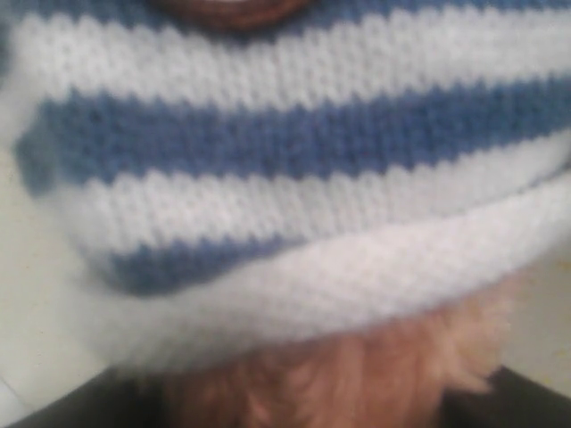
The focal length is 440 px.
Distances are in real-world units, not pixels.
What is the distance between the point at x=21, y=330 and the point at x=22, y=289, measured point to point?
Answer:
The segment joining the point at x=21, y=330 and the point at x=22, y=289 has a length of 2in.
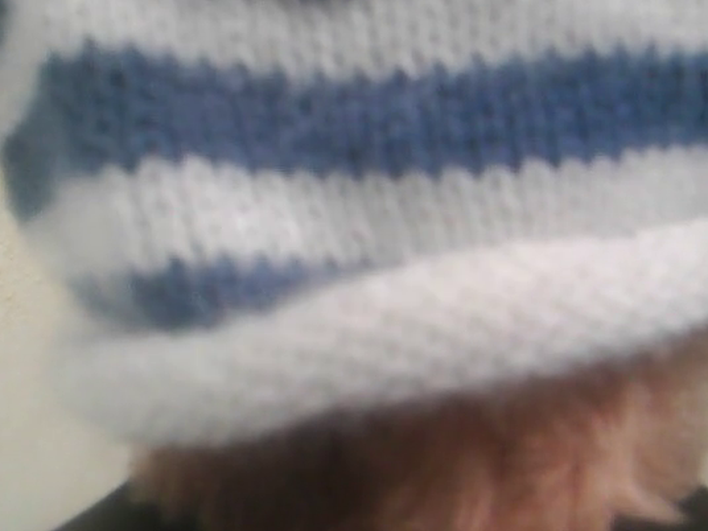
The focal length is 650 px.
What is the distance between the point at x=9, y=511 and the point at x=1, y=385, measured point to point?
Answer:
The segment joining the point at x=9, y=511 and the point at x=1, y=385 has a length of 3in.
